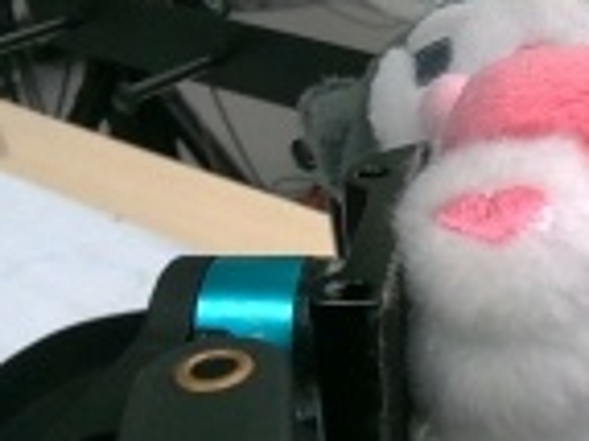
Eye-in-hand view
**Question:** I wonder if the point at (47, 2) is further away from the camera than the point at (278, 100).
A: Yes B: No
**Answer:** A

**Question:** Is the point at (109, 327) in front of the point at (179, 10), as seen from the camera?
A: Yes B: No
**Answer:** B

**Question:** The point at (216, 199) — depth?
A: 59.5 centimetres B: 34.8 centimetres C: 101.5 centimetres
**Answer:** A

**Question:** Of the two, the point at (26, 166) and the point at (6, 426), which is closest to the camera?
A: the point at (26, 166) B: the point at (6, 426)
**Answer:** B

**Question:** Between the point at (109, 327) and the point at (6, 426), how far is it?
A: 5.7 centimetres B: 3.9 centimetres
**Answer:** A

